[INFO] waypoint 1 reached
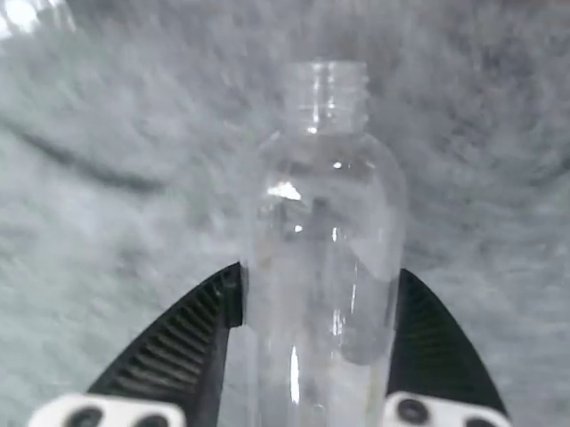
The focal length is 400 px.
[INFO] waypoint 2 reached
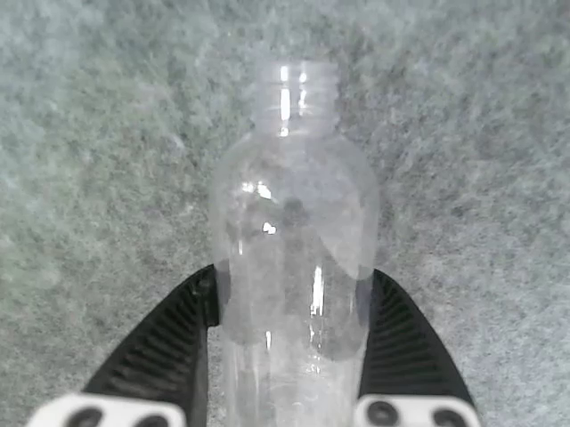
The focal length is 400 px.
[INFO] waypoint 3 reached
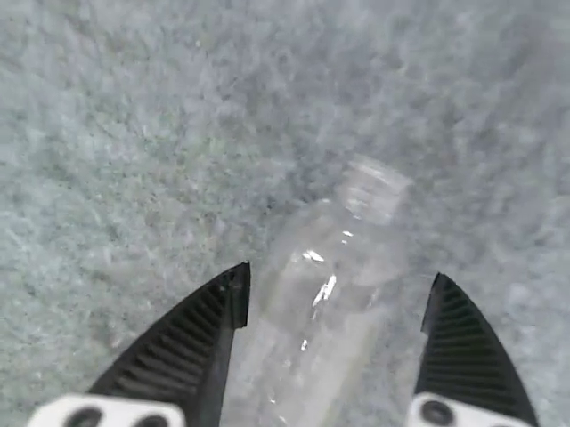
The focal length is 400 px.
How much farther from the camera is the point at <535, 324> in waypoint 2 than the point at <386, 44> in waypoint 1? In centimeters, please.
4.9 cm
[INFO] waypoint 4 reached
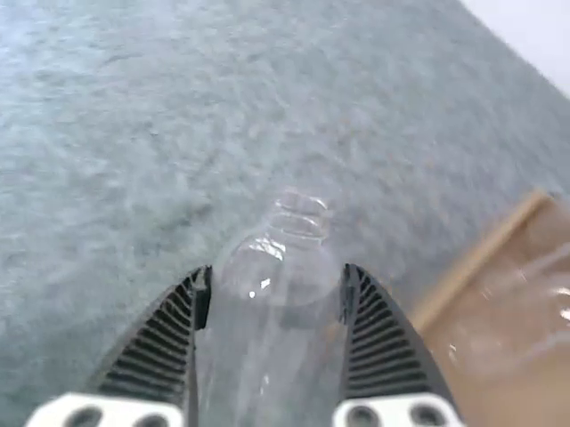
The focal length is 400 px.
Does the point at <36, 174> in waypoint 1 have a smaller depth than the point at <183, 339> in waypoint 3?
nope
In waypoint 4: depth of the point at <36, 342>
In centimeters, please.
approximately 21.6 cm
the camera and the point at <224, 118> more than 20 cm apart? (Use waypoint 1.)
nope
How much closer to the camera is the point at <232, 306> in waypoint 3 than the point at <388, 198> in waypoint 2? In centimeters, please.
2.1 cm
